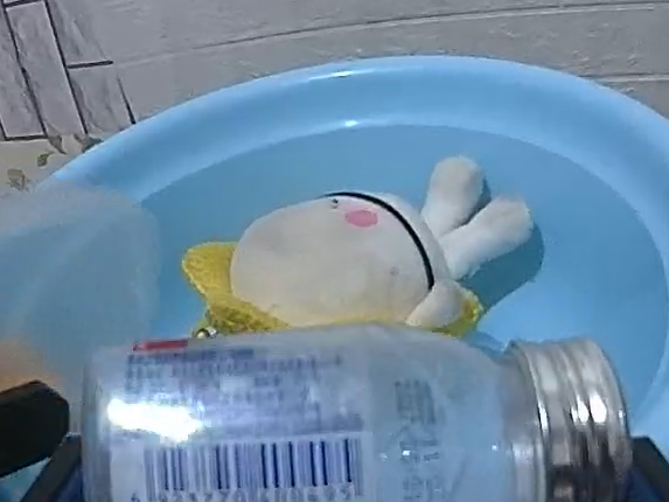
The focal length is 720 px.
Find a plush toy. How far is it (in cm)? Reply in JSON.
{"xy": [342, 258], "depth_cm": 23.9}
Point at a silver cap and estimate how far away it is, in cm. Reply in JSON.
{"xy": [583, 422], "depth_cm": 9.4}
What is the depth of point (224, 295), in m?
0.240
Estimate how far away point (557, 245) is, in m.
0.267
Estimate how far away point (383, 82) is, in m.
0.304
